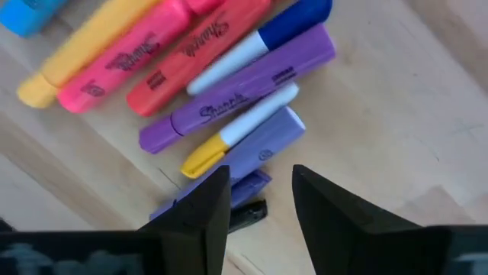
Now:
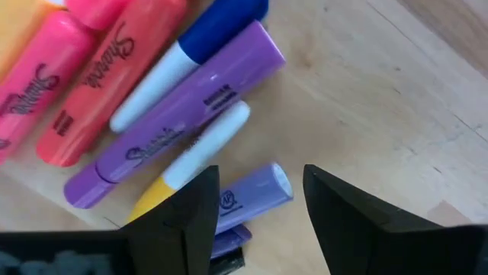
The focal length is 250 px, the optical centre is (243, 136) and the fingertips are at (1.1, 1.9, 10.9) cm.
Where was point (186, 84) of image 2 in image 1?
[258, 63]
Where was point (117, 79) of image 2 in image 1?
[205, 52]
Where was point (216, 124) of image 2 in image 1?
[269, 98]
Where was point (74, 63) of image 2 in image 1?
[172, 36]
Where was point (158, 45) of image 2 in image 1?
[241, 32]
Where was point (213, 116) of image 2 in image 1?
[271, 91]
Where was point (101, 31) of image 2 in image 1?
[199, 15]
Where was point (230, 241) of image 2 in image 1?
[254, 184]
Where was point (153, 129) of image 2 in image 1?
[226, 94]
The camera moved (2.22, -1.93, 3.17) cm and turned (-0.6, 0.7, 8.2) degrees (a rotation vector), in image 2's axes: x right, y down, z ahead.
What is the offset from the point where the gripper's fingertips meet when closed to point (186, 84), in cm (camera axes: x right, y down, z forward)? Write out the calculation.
In image 1: (258, 63)
Lens distortion: small
Without the rotation = (258, 63) rotated by (0.6, -0.7, -8.2) degrees = (244, 59)
Disparity in x = 244 - 186 = 58 px
Pixels from centre = 244 - 243 = 1 px
Depth = (focal length * move right - pixels from centre * move ahead) / disparity = (250 * 2.22 - 1 * 3.17) / 58 = (555 - 3.17) / 58 = 551.83 / 58 = 9.5 cm
Right of the camera = (x - centre x) * depth / focal length = (186 - 243) * 9.5 / 250 = -2.2 cm
Down from the camera = (y - centre y) * depth / focal length = (84 - 136) * 9.5 / 250 = -2.0 cm
Offset = (right, down, depth) - fingertips = (-2.2, -2.0, 9.5) - (1.1, 1.9, 10.9) = (-3.3, -3.9, -1.4) cm
If I closed now, would that point be between the fingertips? no
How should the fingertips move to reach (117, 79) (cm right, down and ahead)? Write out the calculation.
In image 1: (205, 52)
Lens distortion: small
Without the rotation = (205, 52) rotated by (0.6, -0.7, -8.2) degrees = (190, 55)
Disparity in x = 190 - 117 = 73 px
Pixels from centre = 190 - 243 = -53 px
Depth = (focal length * move right - pixels from centre * move ahead) / disparity = (250 * 2.22 - (-53) * 3.17) / 73 = (555 - (-168.01)) / 73 = 723.01 / 73 = 9.9 cm
Right of the camera = (x - centre x) * depth / focal length = (117 - 243) * 9.9 / 250 = -5.0 cm
Down from the camera = (y - centre y) * depth / focal length = (79 - 136) * 9.9 / 250 = -2.3 cm
Offset = (right, down, depth) - fingertips = (-5.0, -2.3, 9.9) - (1.1, 1.9, 10.9) = (-6.1, -4.2, -1.0) cm
If I closed now, would that point be between the fingertips? no
